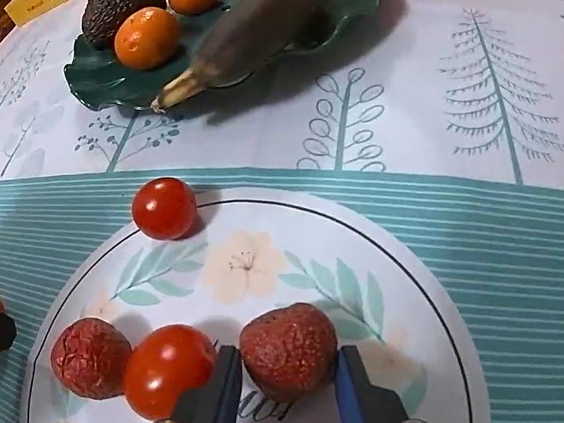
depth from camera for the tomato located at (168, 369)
12 centimetres
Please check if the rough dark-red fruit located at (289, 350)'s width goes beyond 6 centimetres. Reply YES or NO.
NO
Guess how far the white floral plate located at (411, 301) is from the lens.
13 centimetres
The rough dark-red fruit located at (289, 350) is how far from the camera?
11 centimetres
